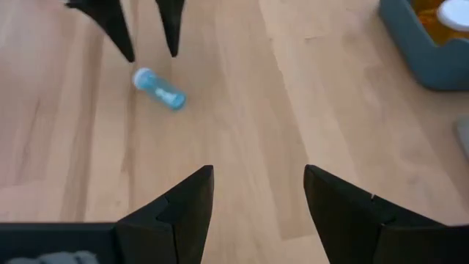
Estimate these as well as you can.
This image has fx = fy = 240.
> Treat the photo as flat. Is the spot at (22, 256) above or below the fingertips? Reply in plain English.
In the photo, the spot at (22, 256) is below the fingertips.
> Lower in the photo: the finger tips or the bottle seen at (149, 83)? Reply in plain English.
In the photo, the finger tips appear lower than the bottle seen at (149, 83).
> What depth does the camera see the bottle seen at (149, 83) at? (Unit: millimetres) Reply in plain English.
The range from the camera to the bottle seen at (149, 83) is 282 millimeters.
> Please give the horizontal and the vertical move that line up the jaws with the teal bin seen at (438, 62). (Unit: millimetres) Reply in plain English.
The horizontal and vertical correction to target the teal bin is 214 millimeters to the right and 37 millimeters up.
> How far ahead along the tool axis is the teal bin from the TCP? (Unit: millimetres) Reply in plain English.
In the gripper's forward direction, the gap from the tips to the teal bin measures 176 millimeters.
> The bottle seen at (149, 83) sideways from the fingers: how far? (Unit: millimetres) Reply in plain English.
In the left-right direction, the bottle seen at (149, 83) is displaced from the claw by 114 millimeters to the left.
